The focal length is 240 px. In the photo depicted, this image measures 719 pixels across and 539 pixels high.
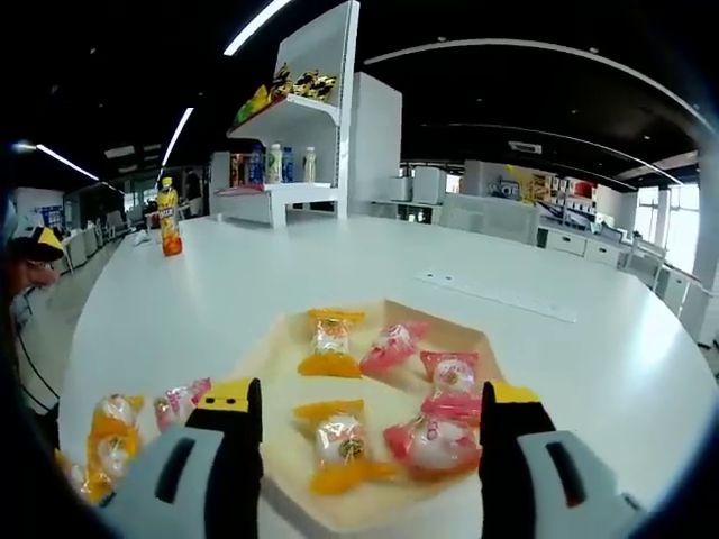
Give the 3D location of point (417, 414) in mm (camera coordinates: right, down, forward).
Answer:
(34, 102, 143)

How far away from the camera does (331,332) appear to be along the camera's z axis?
0.197m

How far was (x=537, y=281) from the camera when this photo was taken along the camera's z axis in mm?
412

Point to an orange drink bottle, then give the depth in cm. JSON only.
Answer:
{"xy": [169, 219], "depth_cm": 45.8}

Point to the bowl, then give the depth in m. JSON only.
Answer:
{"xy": [478, 337], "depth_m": 0.188}

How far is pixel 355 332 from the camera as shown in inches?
8.16

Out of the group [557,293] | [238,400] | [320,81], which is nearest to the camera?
[238,400]

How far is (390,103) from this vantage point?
2.794 meters

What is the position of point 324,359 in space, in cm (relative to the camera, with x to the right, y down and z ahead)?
(-3.7, 7.2, 17.9)

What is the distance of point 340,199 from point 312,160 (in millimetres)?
229

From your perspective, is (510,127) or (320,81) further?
(510,127)

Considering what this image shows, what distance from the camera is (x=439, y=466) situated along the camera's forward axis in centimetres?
8.6

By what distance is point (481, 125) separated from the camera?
12.651ft

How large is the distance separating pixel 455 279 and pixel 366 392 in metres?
0.302

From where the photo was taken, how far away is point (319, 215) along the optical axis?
1197mm

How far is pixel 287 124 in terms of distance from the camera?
961mm

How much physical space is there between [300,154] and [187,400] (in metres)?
1.178

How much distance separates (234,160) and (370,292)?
1306 millimetres

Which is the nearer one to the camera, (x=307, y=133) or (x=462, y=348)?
(x=462, y=348)
